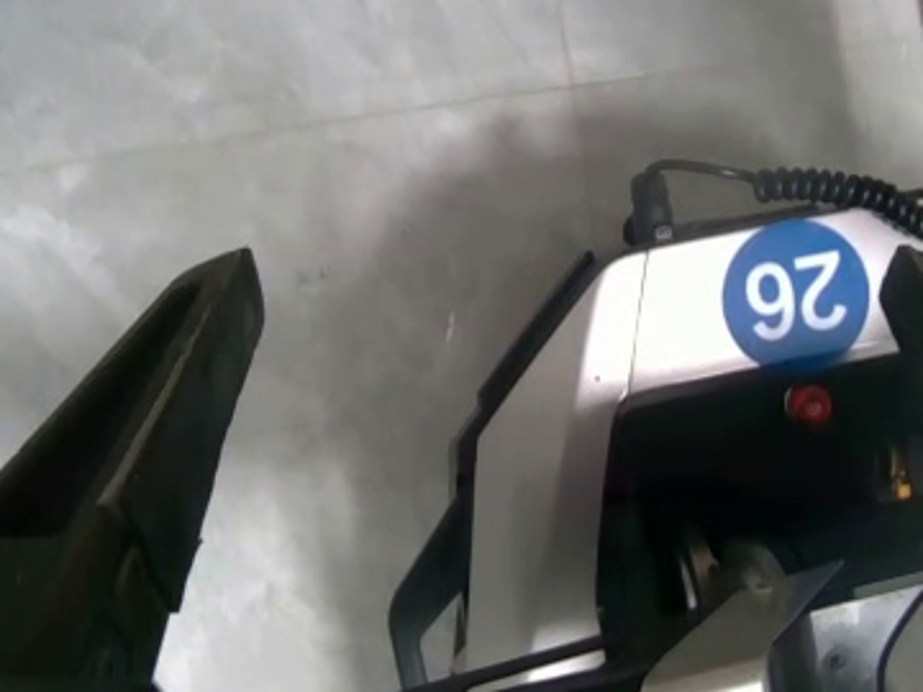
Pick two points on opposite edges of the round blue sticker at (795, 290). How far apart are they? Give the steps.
Physical size ≈ 8.7 cm
Edge pixels: (786, 224), (805, 359)
Apparent size = √((805 - 786)² + (359 - 224)²) = 136 px
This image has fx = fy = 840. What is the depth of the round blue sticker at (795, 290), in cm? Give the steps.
Depth = focal length · physical size / apparent size = 840 · 8.7 / 136 = 53.7 cm
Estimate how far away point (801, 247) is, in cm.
52.6
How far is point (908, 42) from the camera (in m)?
0.77
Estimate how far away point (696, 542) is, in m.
0.53
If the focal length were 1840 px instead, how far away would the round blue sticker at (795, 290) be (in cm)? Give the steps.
Depth = focal length · physical size / apparent size = 1840 · 8.7 / 136 = 117.7 cm
